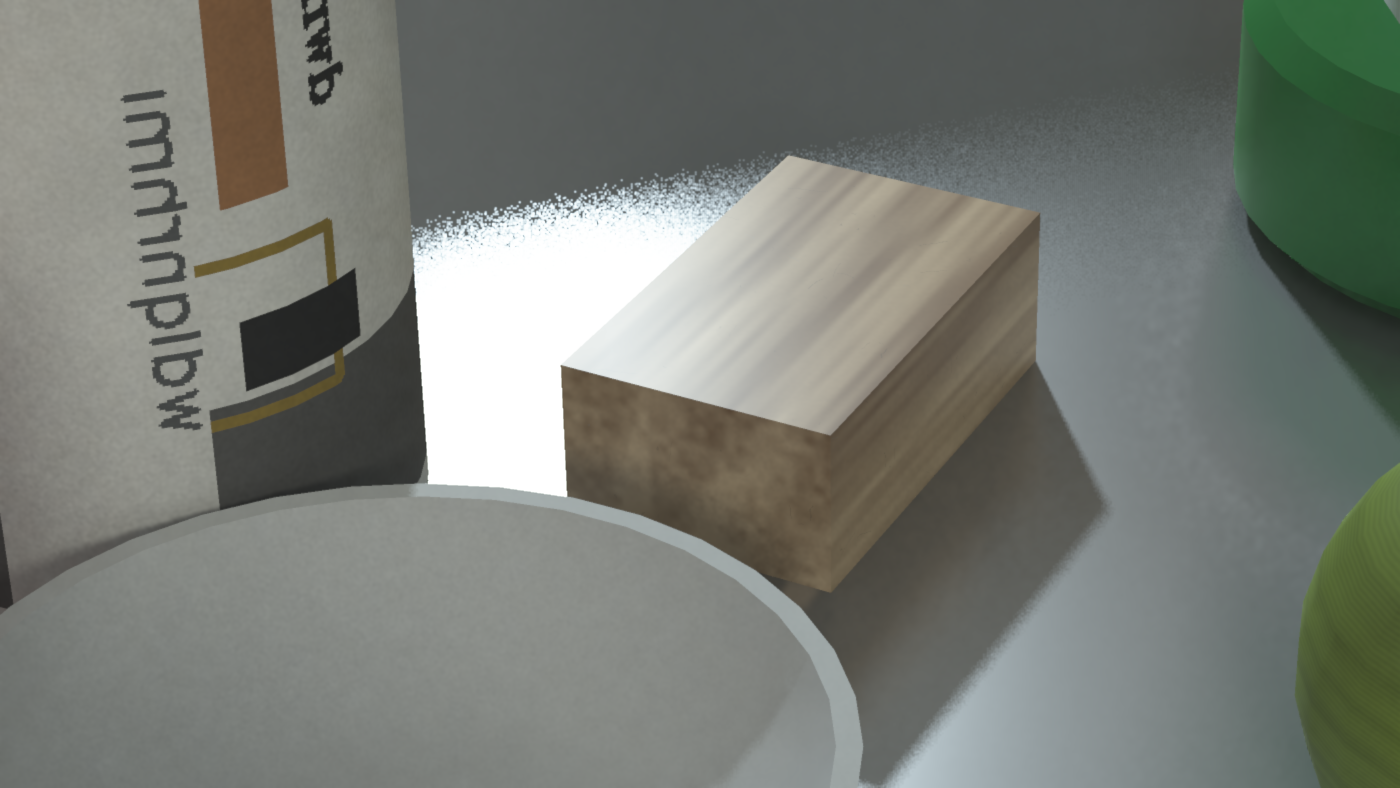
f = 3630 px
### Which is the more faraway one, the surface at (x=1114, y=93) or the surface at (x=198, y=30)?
The surface at (x=1114, y=93) is further.

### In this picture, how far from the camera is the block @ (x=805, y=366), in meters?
The block @ (x=805, y=366) sits about 0.469 m away.

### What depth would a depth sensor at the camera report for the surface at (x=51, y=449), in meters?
Estimated at 0.438 m.

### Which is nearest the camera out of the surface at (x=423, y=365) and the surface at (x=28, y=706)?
The surface at (x=28, y=706) is closest.

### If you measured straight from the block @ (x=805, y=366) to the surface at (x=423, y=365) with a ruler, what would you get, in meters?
Straight line: 0.072 m.

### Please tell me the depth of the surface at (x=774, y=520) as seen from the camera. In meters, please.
Roughly 0.466 m from the viewpoint.

